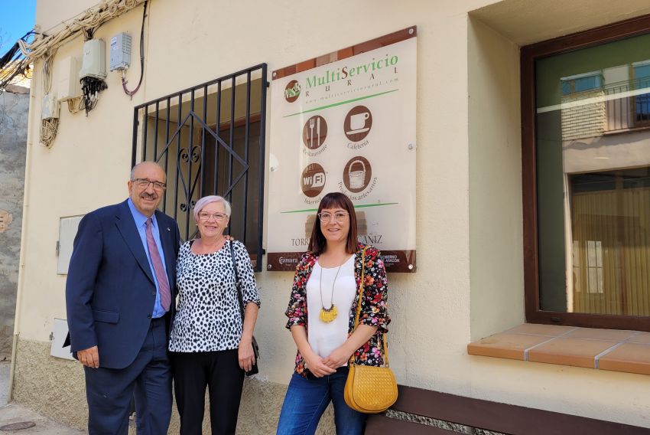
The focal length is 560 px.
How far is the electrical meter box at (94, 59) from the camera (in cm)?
519.1
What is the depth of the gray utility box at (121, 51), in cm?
496.9
